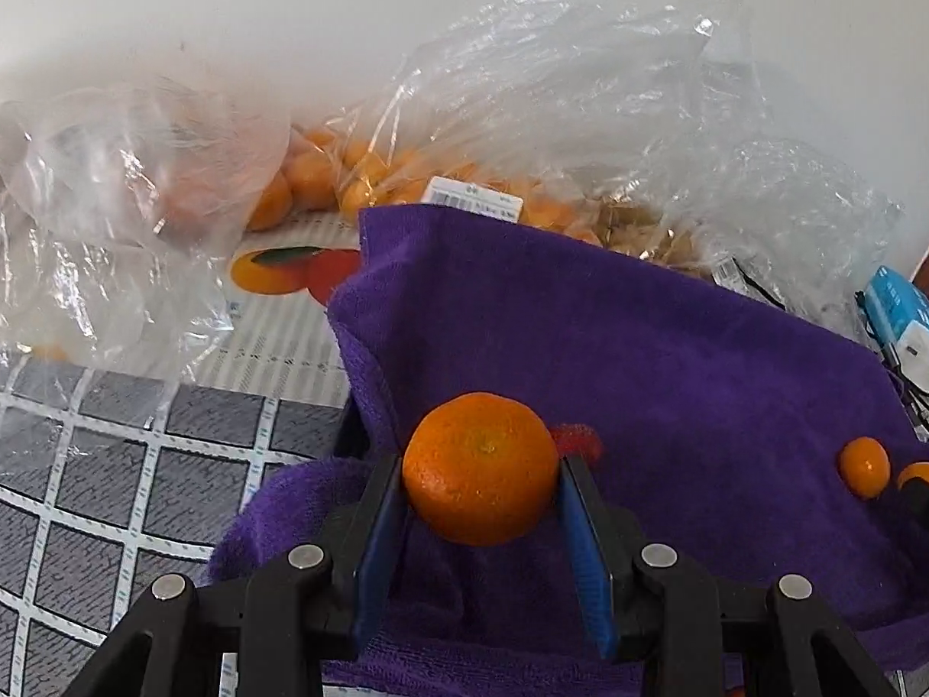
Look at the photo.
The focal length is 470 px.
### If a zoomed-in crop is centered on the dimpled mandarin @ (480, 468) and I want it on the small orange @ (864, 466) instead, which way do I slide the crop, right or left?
right

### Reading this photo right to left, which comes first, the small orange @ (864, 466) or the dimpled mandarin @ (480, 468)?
the small orange

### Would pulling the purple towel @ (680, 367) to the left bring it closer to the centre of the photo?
yes

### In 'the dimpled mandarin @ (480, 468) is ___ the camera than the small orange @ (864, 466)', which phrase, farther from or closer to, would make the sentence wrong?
farther from

